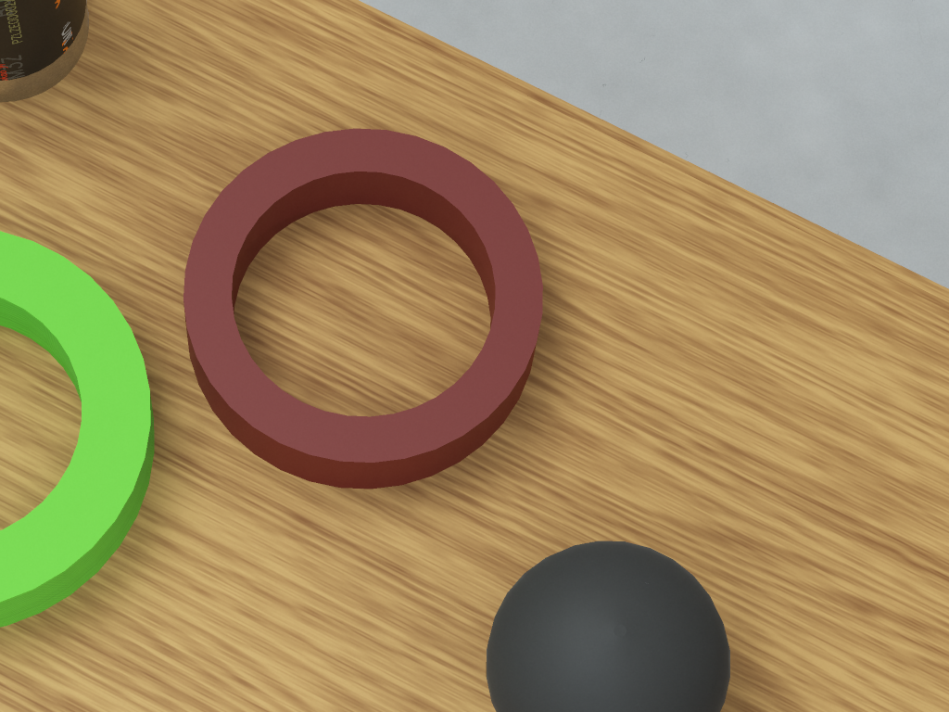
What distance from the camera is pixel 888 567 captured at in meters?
0.880

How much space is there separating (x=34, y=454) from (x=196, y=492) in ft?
0.157

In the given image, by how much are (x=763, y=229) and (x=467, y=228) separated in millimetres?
92

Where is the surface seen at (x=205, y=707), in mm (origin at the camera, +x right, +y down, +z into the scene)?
(-76, 99, 855)

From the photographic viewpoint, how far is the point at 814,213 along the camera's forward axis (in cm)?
126.6

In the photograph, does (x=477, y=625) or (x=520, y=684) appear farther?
(x=477, y=625)

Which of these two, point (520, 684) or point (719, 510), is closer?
point (520, 684)

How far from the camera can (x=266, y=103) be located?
921mm

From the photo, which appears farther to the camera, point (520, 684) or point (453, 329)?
point (453, 329)

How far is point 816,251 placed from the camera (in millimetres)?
914

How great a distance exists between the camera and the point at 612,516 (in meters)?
0.881

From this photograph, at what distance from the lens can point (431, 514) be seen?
87.8cm

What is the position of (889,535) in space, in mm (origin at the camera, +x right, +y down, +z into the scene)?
(120, 52, 883)

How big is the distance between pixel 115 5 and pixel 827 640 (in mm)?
289

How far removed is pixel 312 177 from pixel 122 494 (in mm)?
111

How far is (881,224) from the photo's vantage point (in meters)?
1.266

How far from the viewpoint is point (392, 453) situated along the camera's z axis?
85.9 cm

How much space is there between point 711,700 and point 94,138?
25.8 cm

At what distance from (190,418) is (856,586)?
19.9 centimetres

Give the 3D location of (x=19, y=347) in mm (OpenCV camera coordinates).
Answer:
(-133, -3, 889)

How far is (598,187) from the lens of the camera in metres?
0.917
